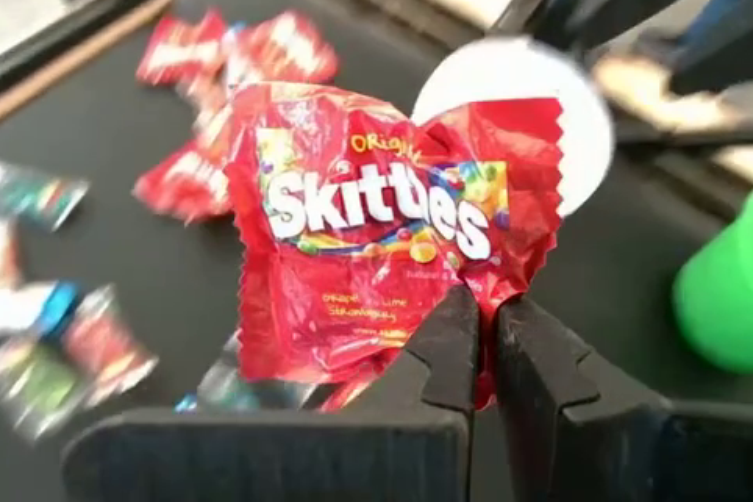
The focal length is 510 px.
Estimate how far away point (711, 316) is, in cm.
42.2
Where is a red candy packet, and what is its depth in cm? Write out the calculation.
Pixel: (388, 207)
Edge pixels: (241, 233), (553, 233)
Apparent size = 553 - 241 = 312 px
Real size: about 6.9 cm
Distance = focal length * real size / apparent size = 510 * 6.9 / 312 = 11.3 cm
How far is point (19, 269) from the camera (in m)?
0.35
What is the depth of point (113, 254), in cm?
37.5
